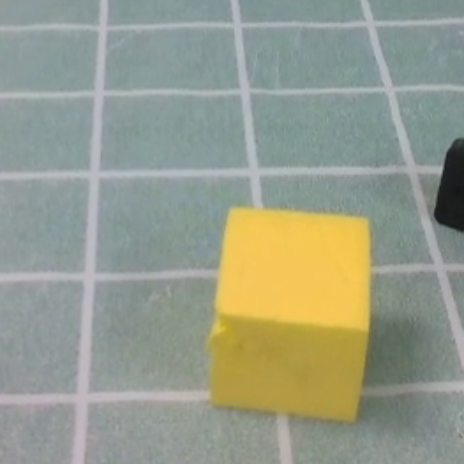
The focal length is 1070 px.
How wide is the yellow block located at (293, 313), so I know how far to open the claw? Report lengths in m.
0.035
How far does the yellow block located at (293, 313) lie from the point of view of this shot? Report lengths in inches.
9.4
